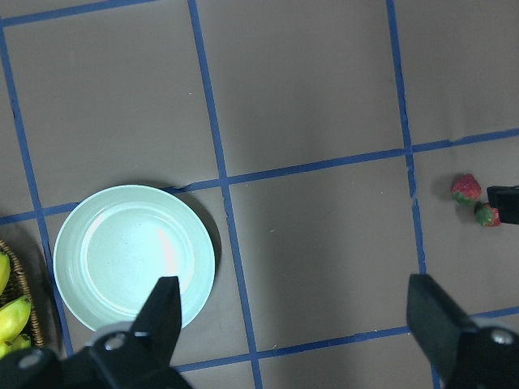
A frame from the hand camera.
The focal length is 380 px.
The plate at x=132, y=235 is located 35.1 centimeters from the end effector's fingertips.
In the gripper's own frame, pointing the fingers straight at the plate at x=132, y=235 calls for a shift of 18.1 centimeters left and 7.5 centimeters down.
